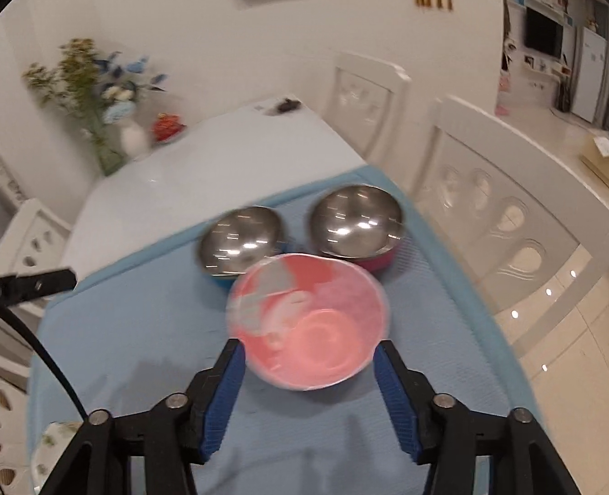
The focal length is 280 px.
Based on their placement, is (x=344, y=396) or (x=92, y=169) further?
(x=92, y=169)

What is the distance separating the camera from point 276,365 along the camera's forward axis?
269 millimetres

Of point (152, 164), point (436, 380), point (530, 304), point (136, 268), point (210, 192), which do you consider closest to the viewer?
point (436, 380)

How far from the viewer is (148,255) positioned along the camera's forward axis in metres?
0.437

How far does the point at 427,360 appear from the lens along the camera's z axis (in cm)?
26.7

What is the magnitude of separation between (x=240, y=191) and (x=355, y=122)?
405 mm

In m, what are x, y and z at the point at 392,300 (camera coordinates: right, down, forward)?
(0.106, 0.062, 0.320)

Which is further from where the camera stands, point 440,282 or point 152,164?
point 152,164

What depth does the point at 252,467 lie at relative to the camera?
21.8cm

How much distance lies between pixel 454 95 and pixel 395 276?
1232mm

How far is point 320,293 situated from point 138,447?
10.58 inches

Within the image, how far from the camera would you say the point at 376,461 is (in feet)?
0.683

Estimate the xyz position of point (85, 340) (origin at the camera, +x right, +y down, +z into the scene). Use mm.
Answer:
(-366, 142, 340)

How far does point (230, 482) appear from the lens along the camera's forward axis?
0.677ft

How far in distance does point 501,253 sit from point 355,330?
262 mm

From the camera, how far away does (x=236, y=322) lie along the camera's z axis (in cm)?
25.2

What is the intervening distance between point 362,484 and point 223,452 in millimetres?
150

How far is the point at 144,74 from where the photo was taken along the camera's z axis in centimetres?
65.9

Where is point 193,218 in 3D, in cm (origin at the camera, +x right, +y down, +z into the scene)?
(-21.0, -5.8, 50.0)

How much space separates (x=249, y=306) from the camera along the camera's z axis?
0.274 m

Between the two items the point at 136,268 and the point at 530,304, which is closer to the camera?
the point at 530,304

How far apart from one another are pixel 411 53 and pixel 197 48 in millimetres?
810

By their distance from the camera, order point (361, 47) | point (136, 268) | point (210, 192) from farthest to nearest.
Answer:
point (361, 47)
point (210, 192)
point (136, 268)
